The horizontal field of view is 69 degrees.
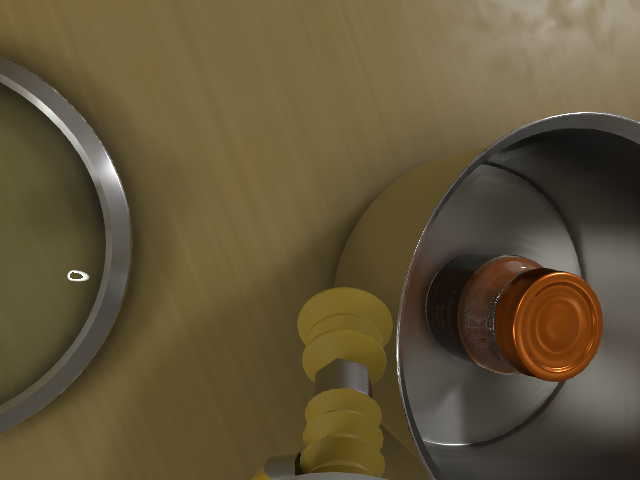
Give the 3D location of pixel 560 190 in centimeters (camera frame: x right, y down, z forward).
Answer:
(14.1, -2.9, 27.3)

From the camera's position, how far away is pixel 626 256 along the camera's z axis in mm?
262

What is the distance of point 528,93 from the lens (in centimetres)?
28.9

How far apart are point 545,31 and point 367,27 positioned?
120 millimetres

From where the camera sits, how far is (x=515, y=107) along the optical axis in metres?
0.29

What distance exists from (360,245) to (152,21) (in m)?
0.15

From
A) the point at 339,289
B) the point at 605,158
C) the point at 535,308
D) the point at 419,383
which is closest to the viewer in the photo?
the point at 339,289

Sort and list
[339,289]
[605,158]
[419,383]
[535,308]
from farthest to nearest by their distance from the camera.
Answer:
[419,383]
[605,158]
[535,308]
[339,289]

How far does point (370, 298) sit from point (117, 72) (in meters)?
0.18

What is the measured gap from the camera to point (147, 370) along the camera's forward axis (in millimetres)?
228

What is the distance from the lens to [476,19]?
0.912 ft

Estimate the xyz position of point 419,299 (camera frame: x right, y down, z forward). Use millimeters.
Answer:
(56, 34, 263)

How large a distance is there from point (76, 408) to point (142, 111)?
14.4cm

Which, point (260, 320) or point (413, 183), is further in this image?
point (260, 320)

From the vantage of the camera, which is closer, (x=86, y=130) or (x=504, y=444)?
(x=86, y=130)

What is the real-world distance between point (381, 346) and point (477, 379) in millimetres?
192

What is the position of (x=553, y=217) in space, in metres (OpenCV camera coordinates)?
(0.144, -0.014, 0.288)

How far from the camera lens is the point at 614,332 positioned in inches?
10.76

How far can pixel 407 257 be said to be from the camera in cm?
17.6

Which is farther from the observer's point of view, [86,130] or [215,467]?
[215,467]

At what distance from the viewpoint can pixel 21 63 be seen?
212 millimetres

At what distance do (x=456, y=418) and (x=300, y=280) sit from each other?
0.12m

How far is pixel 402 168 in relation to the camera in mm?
265
